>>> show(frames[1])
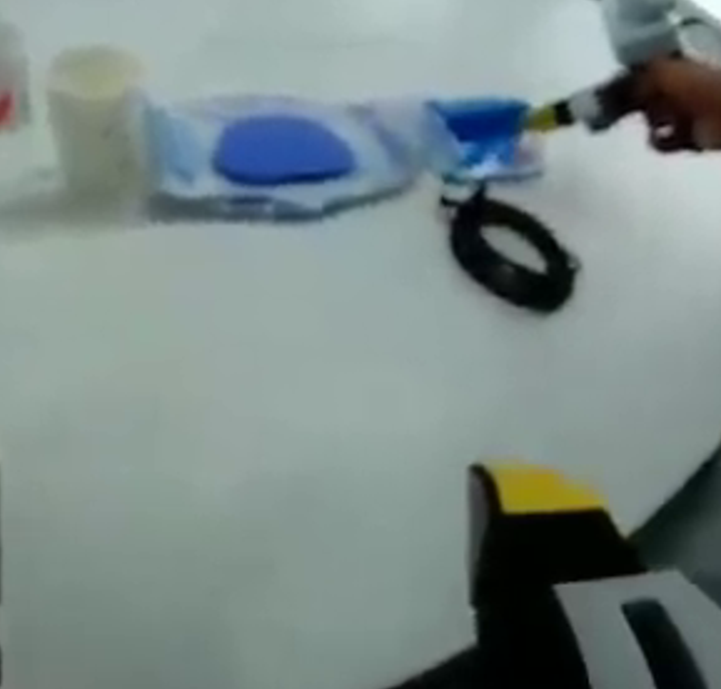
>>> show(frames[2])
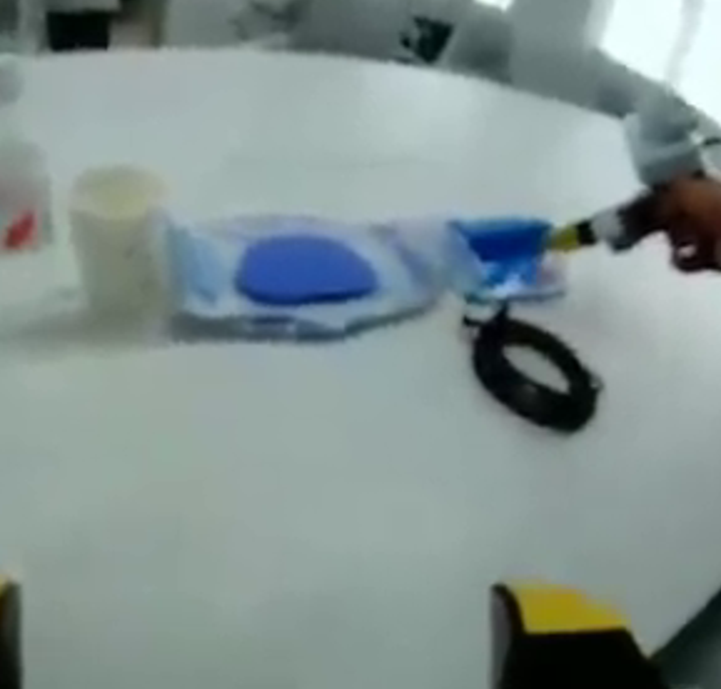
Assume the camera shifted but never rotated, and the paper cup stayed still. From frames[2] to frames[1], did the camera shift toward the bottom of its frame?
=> Yes.
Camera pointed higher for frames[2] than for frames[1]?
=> Yes.
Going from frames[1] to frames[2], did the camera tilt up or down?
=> Up.
